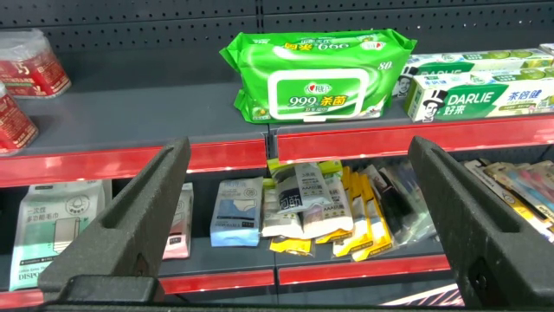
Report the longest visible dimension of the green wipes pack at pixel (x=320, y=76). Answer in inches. Around 6.0 inches, longest side.
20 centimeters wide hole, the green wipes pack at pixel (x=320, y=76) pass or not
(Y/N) Y
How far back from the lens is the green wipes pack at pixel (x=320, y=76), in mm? That's 272 millimeters.
